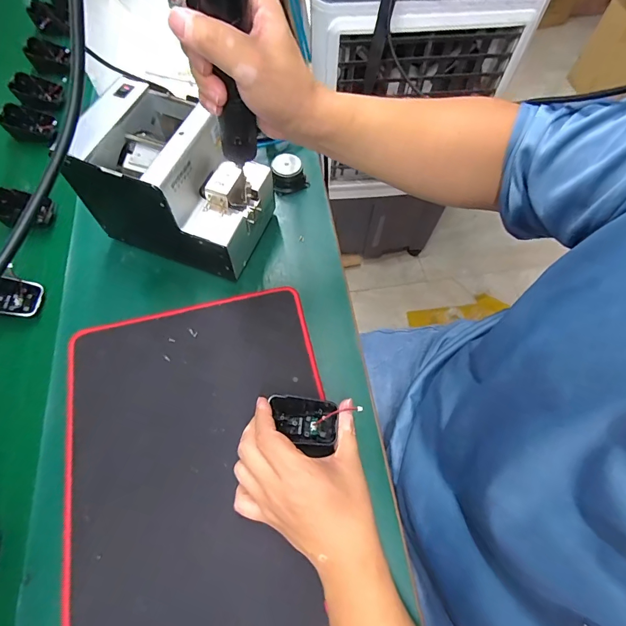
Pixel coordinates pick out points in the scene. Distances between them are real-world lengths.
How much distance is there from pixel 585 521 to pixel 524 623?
99mm

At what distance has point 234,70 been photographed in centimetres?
27.5

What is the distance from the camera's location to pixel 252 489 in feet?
1.124

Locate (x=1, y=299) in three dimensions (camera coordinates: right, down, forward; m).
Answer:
(-0.369, -0.015, 0.453)

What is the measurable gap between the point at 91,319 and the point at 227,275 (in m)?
0.169

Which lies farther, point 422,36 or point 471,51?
point 471,51

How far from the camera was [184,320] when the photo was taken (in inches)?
17.81

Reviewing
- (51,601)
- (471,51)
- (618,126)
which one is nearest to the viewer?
(618,126)

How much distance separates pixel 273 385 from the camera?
42.3 centimetres

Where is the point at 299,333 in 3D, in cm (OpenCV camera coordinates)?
(-1.5, 2.5, 45.2)

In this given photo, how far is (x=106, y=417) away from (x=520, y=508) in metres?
0.387

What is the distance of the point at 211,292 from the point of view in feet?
1.528

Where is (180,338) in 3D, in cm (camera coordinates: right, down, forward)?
(-15.4, 3.0, 44.4)

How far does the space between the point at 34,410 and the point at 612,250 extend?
55.6 centimetres

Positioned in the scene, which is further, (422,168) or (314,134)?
(422,168)

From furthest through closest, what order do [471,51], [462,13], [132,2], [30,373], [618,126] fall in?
1. [471,51]
2. [462,13]
3. [132,2]
4. [30,373]
5. [618,126]

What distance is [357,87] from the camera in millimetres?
741

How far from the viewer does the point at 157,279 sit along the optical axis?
0.472 meters

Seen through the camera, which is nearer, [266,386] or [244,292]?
[266,386]

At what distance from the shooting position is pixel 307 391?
42.0 cm

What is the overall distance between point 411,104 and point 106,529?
0.487 m

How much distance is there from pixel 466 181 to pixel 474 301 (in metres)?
0.989

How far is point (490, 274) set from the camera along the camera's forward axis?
126.7 cm
